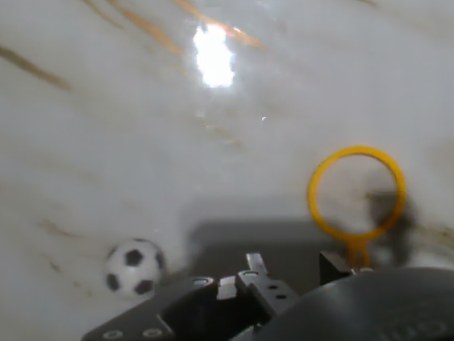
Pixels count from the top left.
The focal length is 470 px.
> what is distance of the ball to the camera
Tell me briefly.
From where the picture was taken, the ball is about 26.6 cm away.
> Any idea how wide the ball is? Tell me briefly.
The ball measures 3.3 cm across.
